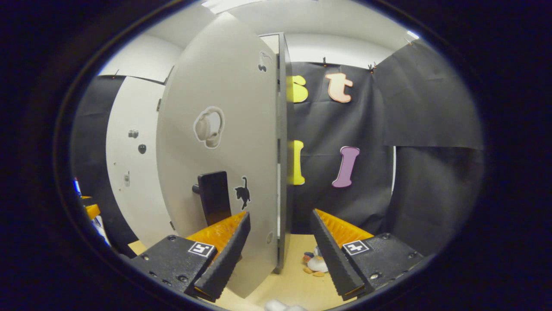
Operator: Could you work out the distance between the spot at (x=374, y=198) and the spot at (x=294, y=72) in centimeters?
Robot: 110.3 cm
Operator: Can you tell how far the spot at (x=378, y=144) is from the camera in centimeters?
Robot: 69.6 cm
Operator: Which one is closer to the lens, the spot at (x=259, y=117) or the spot at (x=309, y=144), in this image?
Robot: the spot at (x=259, y=117)
Operator: How far from the spot at (x=352, y=165) is the spot at (x=378, y=144) in centimeters?
Robot: 24.0 cm
Operator: Depth to the spot at (x=352, y=165), please. Report lengths in centimeters.
Robot: 74.2 cm
Operator: Depth of the spot at (x=374, y=198) from the viewer in centimeters?
Robot: 71.5 cm
Operator: Give me the depth of the spot at (x=324, y=127). Report lengths in centimeters.
Robot: 76.1 cm
Operator: How far is the spot at (x=294, y=72) from where the picture was taken in centimeters?
Robot: 77.9 cm
